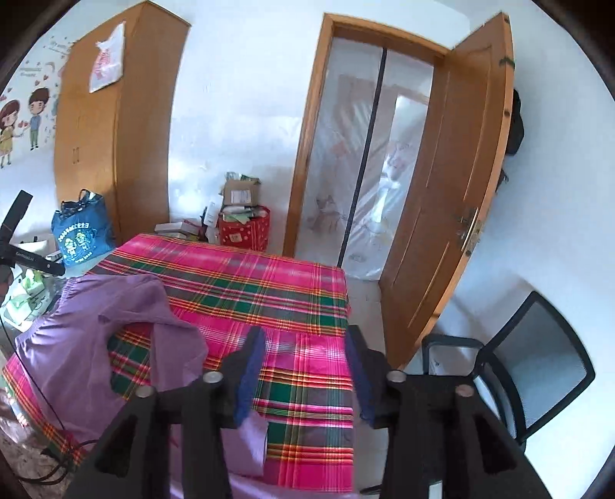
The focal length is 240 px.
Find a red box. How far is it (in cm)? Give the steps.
Location: (250, 236)
Endpoints: (219, 228), (269, 228)
Apparent size = 269 - 219 = 50 px
True size ≈ 31.4 cm
Depth = focal length × true size / apparent size = 240 × 31.4 / 50 = 150.7 cm
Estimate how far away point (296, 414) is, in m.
0.322
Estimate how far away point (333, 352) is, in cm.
44.6
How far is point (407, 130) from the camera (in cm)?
141.8
